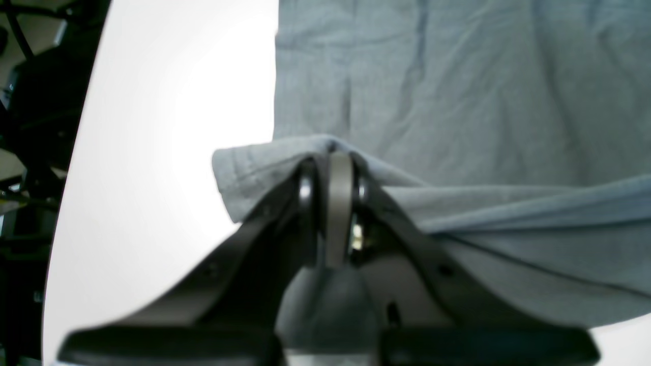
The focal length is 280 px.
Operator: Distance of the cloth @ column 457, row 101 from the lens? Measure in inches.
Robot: ~7.7 inches
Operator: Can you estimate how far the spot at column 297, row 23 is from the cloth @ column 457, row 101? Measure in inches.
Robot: ~6.2 inches
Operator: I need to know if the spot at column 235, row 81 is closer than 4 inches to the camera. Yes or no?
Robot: no
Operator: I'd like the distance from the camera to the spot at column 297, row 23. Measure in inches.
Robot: ~9.8 inches
